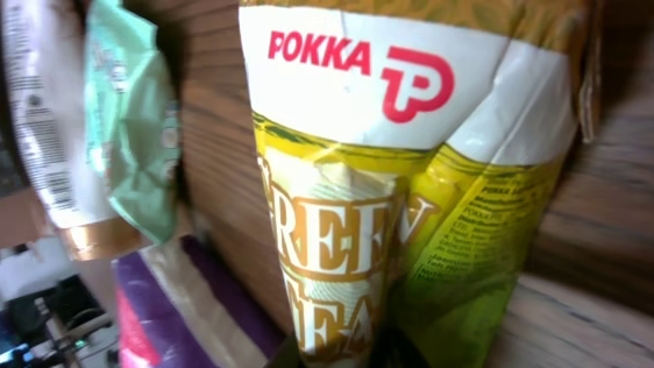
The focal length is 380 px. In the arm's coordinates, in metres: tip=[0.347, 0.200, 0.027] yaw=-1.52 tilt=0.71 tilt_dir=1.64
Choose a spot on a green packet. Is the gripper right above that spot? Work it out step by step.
Green packet: at (133, 127)
Where the gripper would land: (423, 281)
Error right in the image: about -0.153 m
Error up in the image: about 0.029 m
Image right, in the arm's axes = (cos(yaw), sin(yaw)) = (cos(-1.52), sin(-1.52)) = (0.051, -0.999)
Image up, in the arm's axes = (-sin(yaw), cos(yaw)) = (0.999, 0.051)
Move = error right * image right + error up * image up = -0.153 * (0.051, -0.999) + 0.029 * (0.999, 0.051) = (0.021, 0.154) m
Target = tip + move = (0.347, 0.200) + (0.021, 0.154) = (0.368, 0.354) m
Length of the move = sqrt(0.021^2 + 0.154^2) = 0.155 m
Lined up (within 0.02 m)? 0.155 >= 0.02, so no
